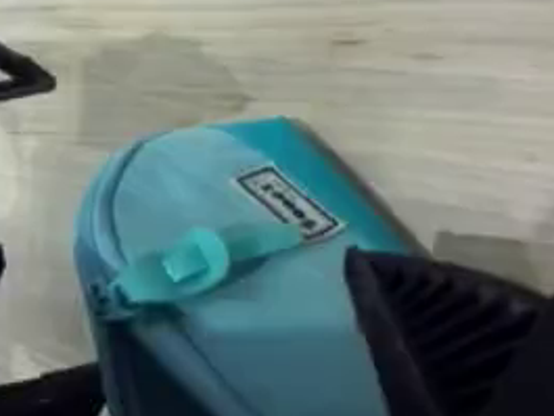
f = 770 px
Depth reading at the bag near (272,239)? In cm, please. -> 23.1 cm
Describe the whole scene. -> A blue item resembling a pouch or case rests on a light, wood-grained surface. It has a teal strap and a white label with a dark border. Black gripper parts, one of them ridged, reach in from the edges of the slightly blurry view.
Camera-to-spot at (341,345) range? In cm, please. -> 21.5 cm
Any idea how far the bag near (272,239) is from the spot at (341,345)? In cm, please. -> 3.8 cm
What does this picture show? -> A blue pouch-like item with a teal strap and a small label lies on a pale wood-look surface, with dark gripper parts at the edges.
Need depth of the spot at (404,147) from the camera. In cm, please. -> 27.7 cm
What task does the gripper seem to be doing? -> It seems to be reaching for or handling the blue pouch-like item on the table.
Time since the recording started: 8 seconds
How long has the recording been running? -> The recording has been running for 8 seconds.
